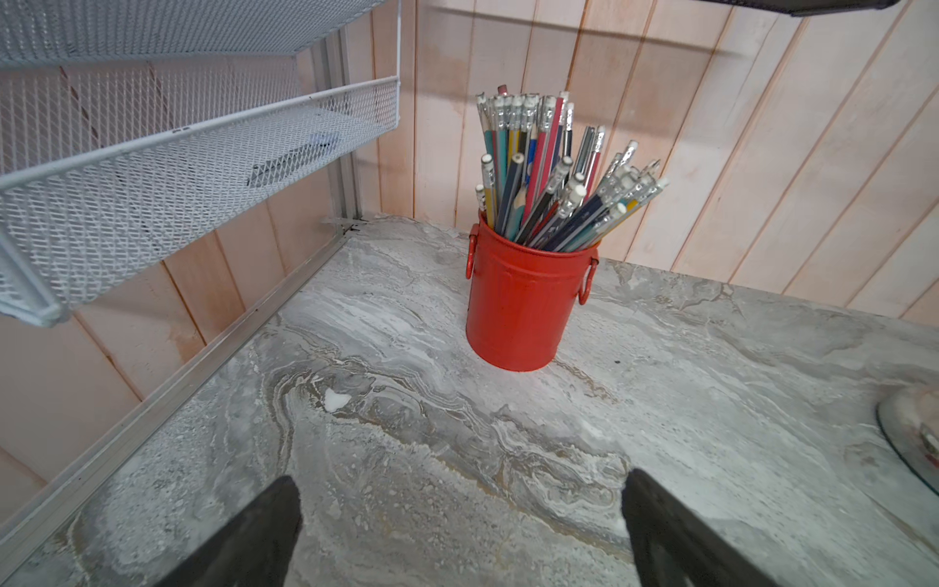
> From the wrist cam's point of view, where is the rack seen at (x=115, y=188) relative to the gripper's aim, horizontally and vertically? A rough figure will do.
Just 0.14 metres left and 0.07 metres up.
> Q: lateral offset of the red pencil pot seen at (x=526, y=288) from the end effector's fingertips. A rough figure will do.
For the red pencil pot: 0.05 metres right.
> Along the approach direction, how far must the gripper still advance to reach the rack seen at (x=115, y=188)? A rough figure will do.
Roughly 0.09 metres.
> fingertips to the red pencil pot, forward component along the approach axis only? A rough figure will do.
That'd be 0.16 metres.
